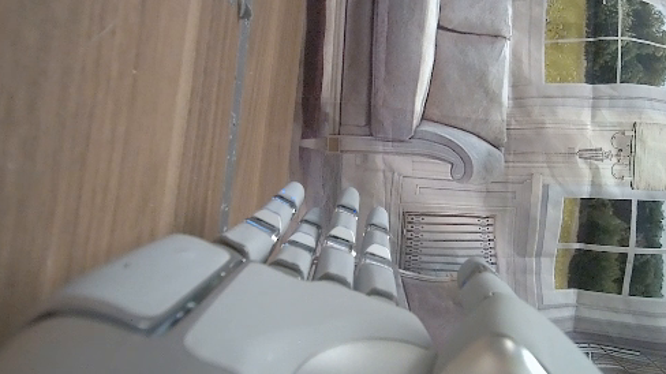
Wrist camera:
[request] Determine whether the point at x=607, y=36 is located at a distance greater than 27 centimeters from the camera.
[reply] yep
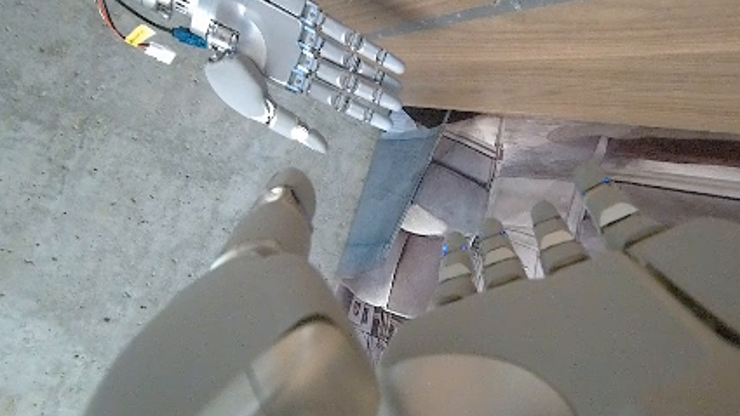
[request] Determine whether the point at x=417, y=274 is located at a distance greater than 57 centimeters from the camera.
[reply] yep
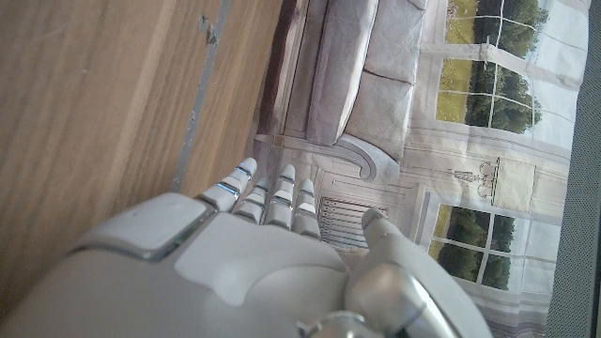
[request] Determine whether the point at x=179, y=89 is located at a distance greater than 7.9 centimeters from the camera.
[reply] yep
